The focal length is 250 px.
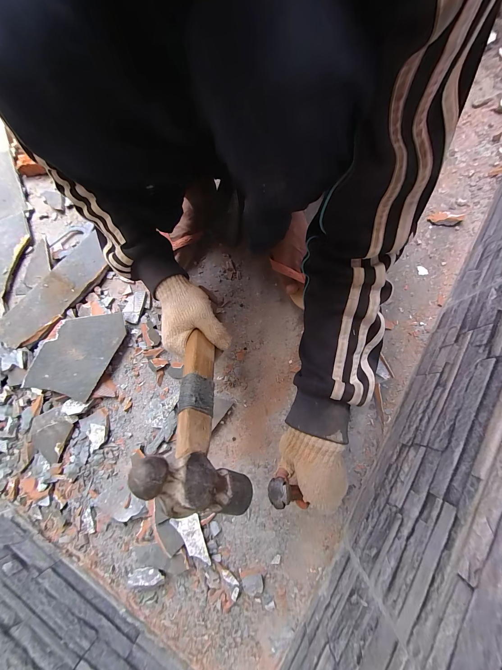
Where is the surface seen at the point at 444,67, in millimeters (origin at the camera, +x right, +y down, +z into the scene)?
(112, -155, 145)

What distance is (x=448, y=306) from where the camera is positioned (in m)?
0.423

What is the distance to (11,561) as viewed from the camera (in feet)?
1.101

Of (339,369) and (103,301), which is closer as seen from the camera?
(339,369)

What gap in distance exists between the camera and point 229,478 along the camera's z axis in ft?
0.720

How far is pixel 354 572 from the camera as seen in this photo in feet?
0.978

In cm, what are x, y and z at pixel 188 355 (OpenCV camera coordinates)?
(-7.4, 2.4, 29.5)

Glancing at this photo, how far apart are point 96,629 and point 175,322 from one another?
40.3 cm

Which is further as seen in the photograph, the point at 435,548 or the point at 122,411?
the point at 122,411

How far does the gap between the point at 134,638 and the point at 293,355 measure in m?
0.452

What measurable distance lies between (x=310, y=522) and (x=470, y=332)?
36.2cm

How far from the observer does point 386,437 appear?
390 millimetres

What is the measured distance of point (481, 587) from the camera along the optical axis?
17.3 cm

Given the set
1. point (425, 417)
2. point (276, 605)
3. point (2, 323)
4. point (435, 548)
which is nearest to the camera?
point (435, 548)

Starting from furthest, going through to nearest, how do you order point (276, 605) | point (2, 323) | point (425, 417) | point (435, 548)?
point (2, 323) → point (276, 605) → point (425, 417) → point (435, 548)

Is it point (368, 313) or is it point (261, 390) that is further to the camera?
point (261, 390)

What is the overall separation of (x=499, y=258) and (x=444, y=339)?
0.440 feet

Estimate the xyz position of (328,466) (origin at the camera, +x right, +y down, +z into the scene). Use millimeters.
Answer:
(82, 139, 264)

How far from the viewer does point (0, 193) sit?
0.587 metres

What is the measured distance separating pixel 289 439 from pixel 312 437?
1.40 inches

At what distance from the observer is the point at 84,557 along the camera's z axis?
1.278 feet

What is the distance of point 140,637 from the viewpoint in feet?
1.109

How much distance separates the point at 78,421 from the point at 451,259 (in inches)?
28.98
